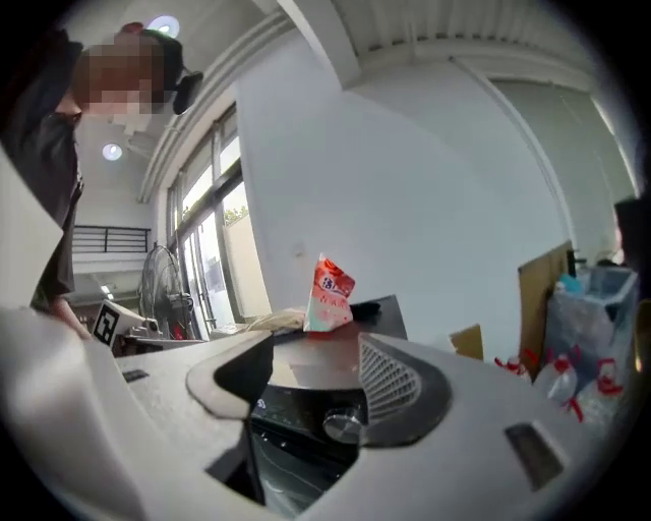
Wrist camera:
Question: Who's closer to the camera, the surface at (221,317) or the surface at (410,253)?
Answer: the surface at (410,253)

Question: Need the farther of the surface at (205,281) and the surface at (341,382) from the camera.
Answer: the surface at (205,281)

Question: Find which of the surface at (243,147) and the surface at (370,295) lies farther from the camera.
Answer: the surface at (243,147)

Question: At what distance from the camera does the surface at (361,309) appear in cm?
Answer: 47.8 cm

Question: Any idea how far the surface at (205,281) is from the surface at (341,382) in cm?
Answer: 282.4 cm

